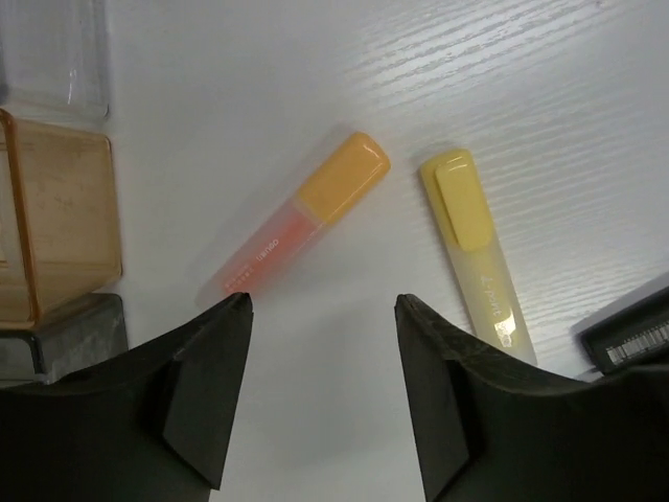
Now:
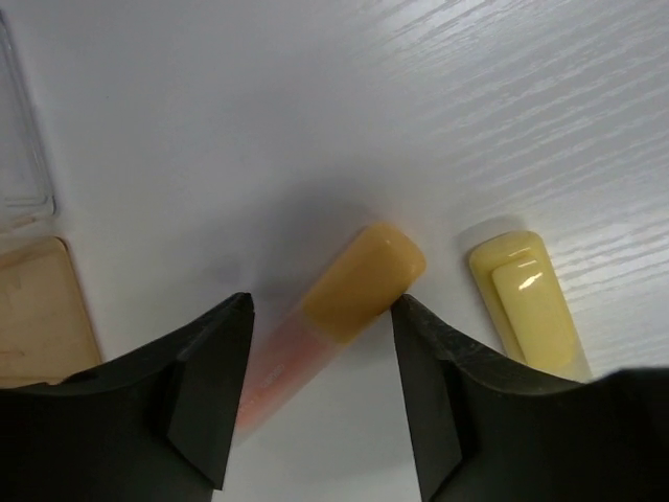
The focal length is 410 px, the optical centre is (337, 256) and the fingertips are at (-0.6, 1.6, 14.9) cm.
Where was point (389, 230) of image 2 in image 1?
[365, 137]
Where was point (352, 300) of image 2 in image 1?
[337, 188]
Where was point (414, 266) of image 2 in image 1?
[383, 164]
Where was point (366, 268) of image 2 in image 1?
[349, 165]
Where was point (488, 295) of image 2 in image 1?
[432, 190]
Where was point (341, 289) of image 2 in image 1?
[329, 179]
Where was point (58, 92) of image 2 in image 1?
[127, 25]
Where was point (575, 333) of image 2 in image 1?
[492, 223]
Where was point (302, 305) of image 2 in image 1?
[297, 193]
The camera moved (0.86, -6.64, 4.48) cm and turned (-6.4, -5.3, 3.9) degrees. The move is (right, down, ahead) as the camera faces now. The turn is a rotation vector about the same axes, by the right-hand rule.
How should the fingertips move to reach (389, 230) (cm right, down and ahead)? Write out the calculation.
Same point in image 1: (365, 137)
Lens distortion: small
With the camera's turn undone = (365, 137) rotated by (6.4, 5.3, -3.9) degrees = (395, 81)
Parallax in y = 81 − 230 = -149 px
Pixels from centre = 81 − 256 = -175 px
Depth = (focal length × move down − pixels from centre × move ahead) ÷ parallax = (410 × (-6.64) − (-175) × 4.48) ÷ (-149) = (-2722.4 − (-784)) ÷ (-149) = -1938.4 ÷ (-149) = 13.0 cm
Right of the camera = (x − centre x) × depth ÷ focal length = (389 − 337) × 13.0 ÷ 410 = 1.6 cm
Down from the camera = (y − centre y) × depth ÷ focal length = (230 − 256) × 13.0 ÷ 410 = -0.8 cm
From the fingertips = (right, down, depth) − fingertips = (1.6, -0.8, 13.0) − (-0.6, 1.6, 14.9) = (2.2, -2.4, -1.9) cm
Between the fingers? no
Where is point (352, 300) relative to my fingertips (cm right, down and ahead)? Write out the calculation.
Same point in image 1: (337, 188)
Lens distortion: small
With the camera's turn undone = (337, 188) rotated by (6.4, 5.3, -3.9) degrees = (369, 138)
Parallax in y = 138 − 300 = -162 px
Pixels from centre = 138 − 256 = -118 px
Depth = (focal length × move down − pixels from centre × move ahead) ÷ parallax = (410 × (-6.64) − (-118) × 4.48) ÷ (-162) = (-2722.4 − (-528.64)) ÷ (-162) = -2193.76 ÷ (-162) = 13.5 cm
Right of the camera = (x − centre x) × depth ÷ focal length = (352 − 337) × 13.5 ÷ 410 = 0.5 cm
Down from the camera = (y − centre y) × depth ÷ focal length = (300 − 256) × 13.5 ÷ 410 = 1.4 cm
From the fingertips = (right, down, depth) − fingertips = (0.5, 1.4, 13.5) − (-0.6, 1.6, 14.9) = (1.1, -0.2, -1.4) cm
Between the fingers? maybe
